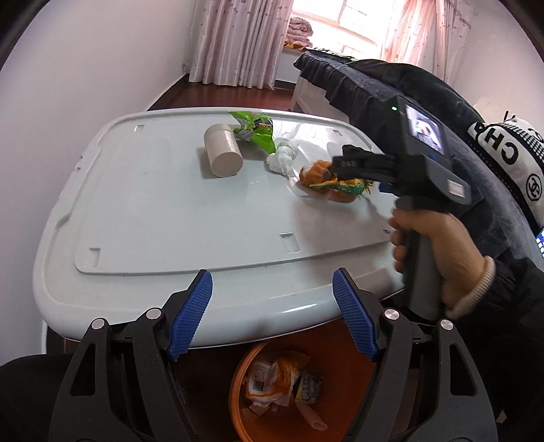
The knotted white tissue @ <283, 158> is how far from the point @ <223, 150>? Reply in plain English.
Estimated: 4 inches.
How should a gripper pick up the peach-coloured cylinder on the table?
Grip it gently around its sides.
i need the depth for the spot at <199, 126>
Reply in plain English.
The depth is 14 inches.
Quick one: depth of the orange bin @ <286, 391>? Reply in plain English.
13 inches, roughly.
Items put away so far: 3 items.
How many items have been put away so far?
So far, 3 items have been put away.
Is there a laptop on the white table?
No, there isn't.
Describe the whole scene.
A white table with rounded corners holds a few small objects in a room with a bed and a curtained window. A person's hand reaches in from the right holding a black device with purple lights, and blue gripper fingers point in from the bottom. A round container with some items inside sits on the floor below the table.
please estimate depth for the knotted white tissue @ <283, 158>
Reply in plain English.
The knotted white tissue @ <283, 158> sits about 12 inches away.
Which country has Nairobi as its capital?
Kenya
